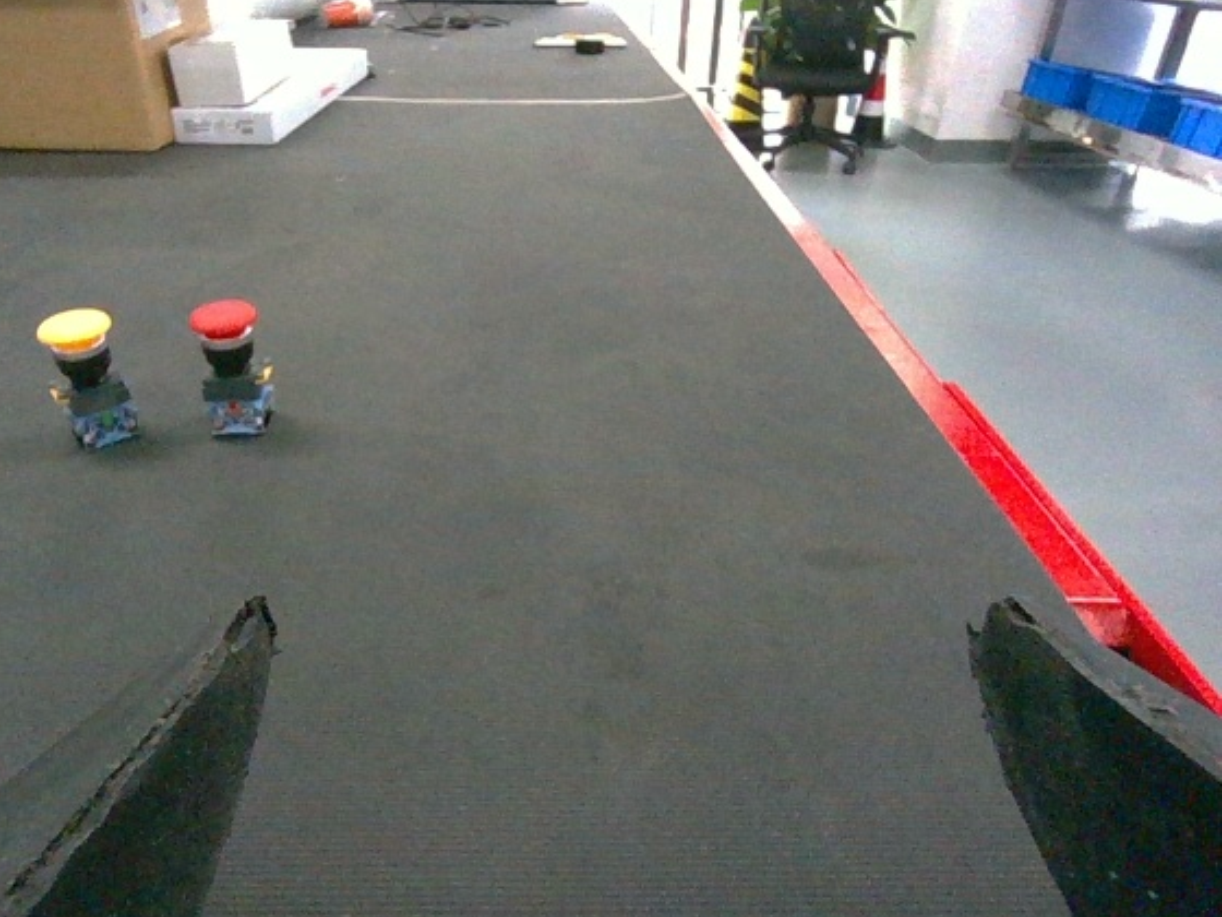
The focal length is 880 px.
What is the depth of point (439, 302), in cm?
73.3
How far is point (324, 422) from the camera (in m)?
0.558
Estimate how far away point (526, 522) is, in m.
0.471
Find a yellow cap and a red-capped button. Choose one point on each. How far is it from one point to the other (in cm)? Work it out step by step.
Yellow cap: at (75, 330), depth: about 49.3 cm
Red-capped button: at (225, 319), depth: about 50.5 cm
Offset in the image plane: about 8.1 cm
Depth offset = 50.5 - 49.3 = 1.2 cm
Distance = sqrt(offset in the image plane^2 + depth offset^2) = sqrt(8.1^2 + 1.2^2) = 8.2 cm
